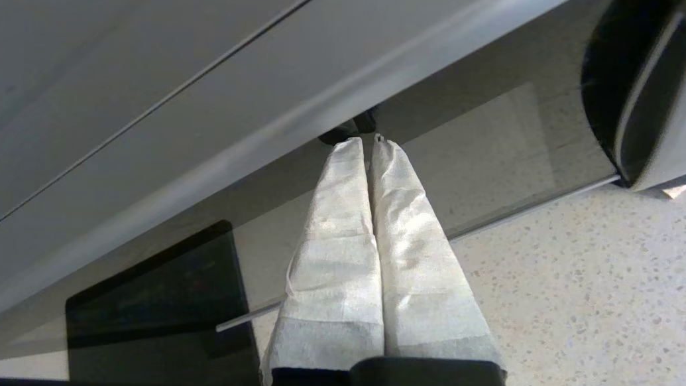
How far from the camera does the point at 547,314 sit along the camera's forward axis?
0.315m

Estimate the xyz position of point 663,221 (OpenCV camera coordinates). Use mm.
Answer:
(213, 19, 292)

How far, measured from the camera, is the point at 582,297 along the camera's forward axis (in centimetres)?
30.6

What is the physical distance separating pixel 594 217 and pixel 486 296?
0.313ft

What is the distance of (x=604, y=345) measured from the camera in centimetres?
29.7

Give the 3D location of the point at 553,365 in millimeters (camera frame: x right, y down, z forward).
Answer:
(147, 121, 309)

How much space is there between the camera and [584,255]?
12.17 inches

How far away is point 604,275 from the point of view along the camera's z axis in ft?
0.991

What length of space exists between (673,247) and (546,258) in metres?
0.076

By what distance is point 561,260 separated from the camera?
1.035 ft

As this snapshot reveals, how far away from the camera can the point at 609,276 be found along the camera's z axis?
301mm

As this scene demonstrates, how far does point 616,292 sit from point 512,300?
6.7 cm

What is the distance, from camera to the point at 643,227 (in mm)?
297

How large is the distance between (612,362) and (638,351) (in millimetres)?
17

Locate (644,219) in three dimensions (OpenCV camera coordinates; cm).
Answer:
(20.5, 1.7, 29.8)

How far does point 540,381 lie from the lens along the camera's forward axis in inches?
12.27
